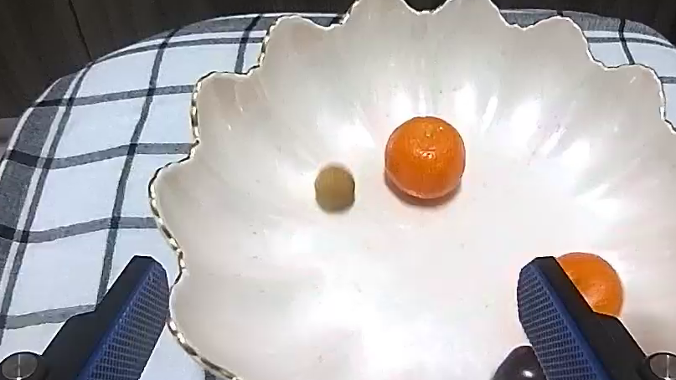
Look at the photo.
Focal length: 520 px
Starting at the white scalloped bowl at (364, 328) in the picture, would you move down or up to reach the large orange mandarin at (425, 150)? up
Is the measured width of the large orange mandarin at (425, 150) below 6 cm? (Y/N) Y
